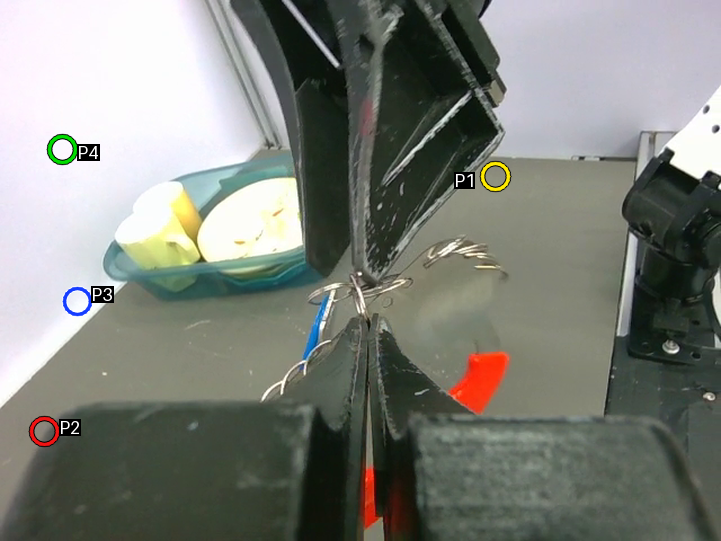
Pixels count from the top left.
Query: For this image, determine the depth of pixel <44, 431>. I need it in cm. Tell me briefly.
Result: Roughly 54 cm from the viewpoint.
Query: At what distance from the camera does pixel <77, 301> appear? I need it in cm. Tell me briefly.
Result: Looks like 69 cm.
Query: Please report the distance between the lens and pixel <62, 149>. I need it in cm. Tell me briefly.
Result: 64 cm, roughly.
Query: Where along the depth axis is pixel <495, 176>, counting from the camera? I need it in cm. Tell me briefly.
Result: The depth is 68 cm.
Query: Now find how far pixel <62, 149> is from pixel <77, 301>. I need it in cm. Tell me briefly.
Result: Around 23 cm, point to point.
